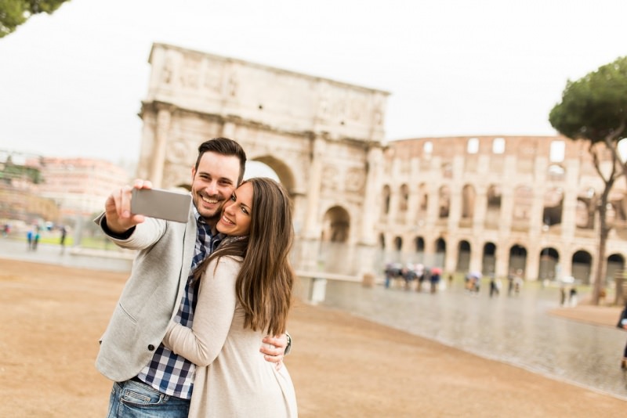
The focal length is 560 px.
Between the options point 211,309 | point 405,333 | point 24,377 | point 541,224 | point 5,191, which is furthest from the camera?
point 541,224

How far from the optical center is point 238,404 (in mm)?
1720

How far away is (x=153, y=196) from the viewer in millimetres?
1470

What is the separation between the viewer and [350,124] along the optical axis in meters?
28.9

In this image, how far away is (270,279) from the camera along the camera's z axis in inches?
71.0

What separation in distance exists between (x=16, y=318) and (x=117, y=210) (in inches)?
255

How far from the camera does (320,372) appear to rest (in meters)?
6.12

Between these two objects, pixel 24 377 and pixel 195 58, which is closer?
pixel 24 377

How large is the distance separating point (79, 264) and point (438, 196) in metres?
34.1

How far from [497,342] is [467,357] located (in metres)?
2.34

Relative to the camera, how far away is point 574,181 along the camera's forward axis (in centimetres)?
4328

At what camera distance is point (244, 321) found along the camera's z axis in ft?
5.85

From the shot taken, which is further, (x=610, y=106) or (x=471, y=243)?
(x=471, y=243)

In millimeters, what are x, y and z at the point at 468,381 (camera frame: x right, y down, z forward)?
(1781, 1989, 6434)

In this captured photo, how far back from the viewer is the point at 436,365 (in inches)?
288

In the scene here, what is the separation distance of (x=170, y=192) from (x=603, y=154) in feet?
151

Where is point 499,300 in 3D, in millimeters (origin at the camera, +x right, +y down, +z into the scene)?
(7559, 3740, 22703)

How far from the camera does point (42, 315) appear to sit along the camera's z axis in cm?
761

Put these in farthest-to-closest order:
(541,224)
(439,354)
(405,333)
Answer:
(541,224) > (405,333) > (439,354)

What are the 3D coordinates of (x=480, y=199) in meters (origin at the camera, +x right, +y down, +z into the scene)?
(13.44, -0.79, 45.12)

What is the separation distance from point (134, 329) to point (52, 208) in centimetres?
3061

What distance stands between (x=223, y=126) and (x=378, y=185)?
8.61m

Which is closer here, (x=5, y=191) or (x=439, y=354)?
(x=439, y=354)
